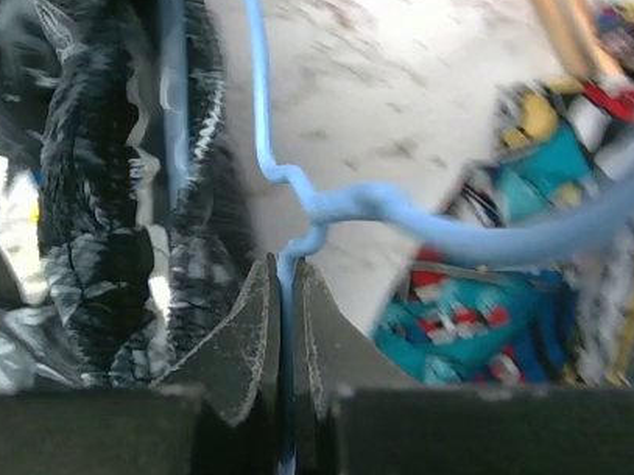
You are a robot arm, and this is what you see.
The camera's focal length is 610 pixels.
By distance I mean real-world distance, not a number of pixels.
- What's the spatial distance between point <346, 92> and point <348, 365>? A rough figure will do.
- ~425 mm
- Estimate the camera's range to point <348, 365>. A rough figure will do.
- ~86 mm
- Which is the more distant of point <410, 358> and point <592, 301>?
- Point <410, 358>
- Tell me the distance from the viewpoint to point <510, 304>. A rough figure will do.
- ~489 mm
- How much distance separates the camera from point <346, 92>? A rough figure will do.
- ~489 mm
